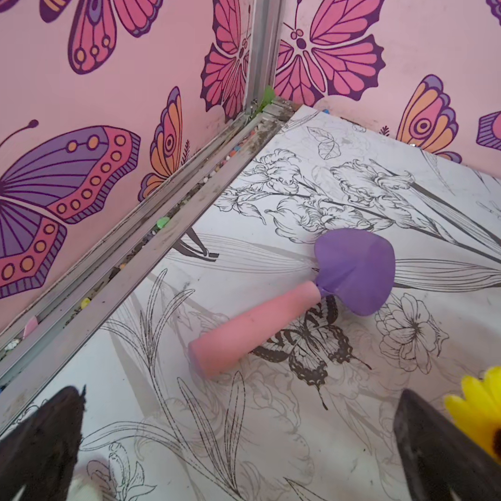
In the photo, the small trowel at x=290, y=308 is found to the right of the gripper.
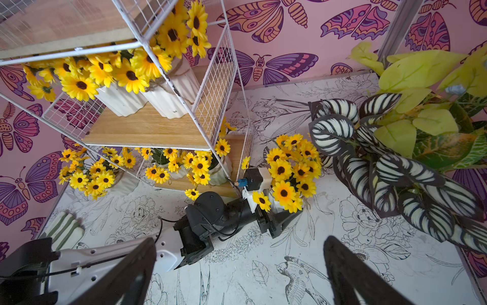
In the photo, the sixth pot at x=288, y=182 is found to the right of the gripper.
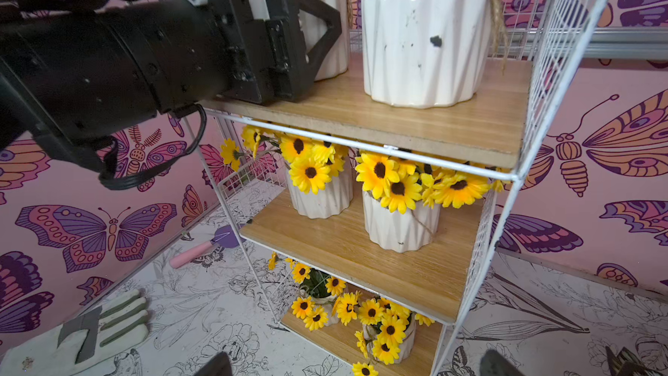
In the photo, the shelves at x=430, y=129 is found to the right of the gripper.
